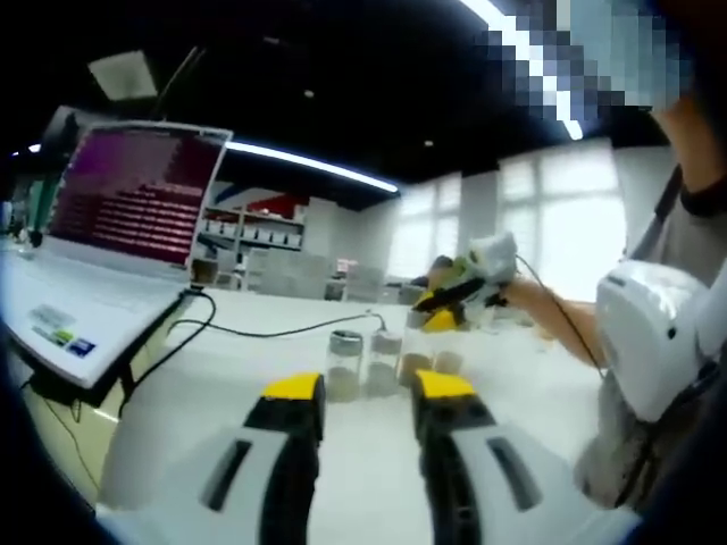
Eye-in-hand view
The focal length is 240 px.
<question>Straight-line distance, the surface at (526, 232) to the surface at (486, 174)?
A: 1.09m
B: 0.26m
C: 0.53m
D: 0.12m</question>
<answer>A</answer>
<question>What's the z-distance of the surface at (233, 257) from the camera?
A: 1.61m
B: 3.52m</question>
<answer>B</answer>
<question>Compared with the surface at (526, 232), is the surface at (316, 335) farther from the camera?
A: Yes
B: No</question>
<answer>B</answer>
